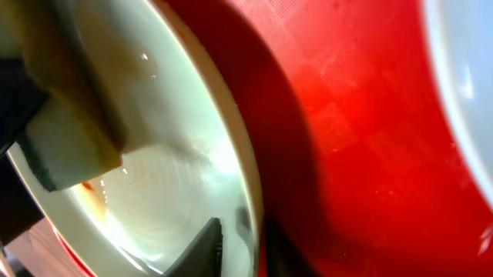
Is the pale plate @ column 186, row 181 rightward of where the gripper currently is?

No.

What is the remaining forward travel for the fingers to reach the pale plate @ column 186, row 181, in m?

0.015

